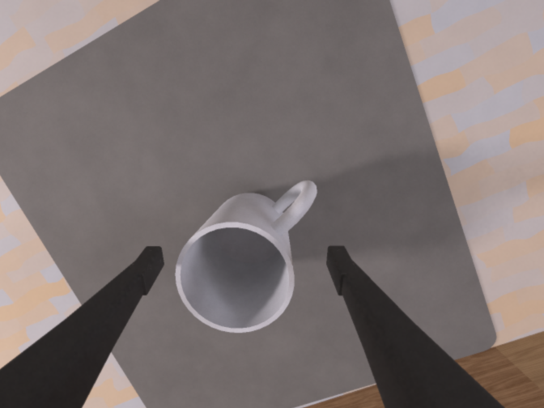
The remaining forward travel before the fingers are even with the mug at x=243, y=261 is 9.4 cm.
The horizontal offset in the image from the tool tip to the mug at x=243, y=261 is 0.7 cm to the left.
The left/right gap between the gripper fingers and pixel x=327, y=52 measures 6.2 cm to the right.
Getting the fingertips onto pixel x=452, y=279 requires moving 18.9 cm to the right, 7.2 cm down and 8.5 cm forward.
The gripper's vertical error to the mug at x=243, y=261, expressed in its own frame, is 6.1 cm down.
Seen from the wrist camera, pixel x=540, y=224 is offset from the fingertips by 25.5 cm to the right.
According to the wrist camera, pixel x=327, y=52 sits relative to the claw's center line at 11.8 cm up.
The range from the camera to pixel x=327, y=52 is 23.4 cm.
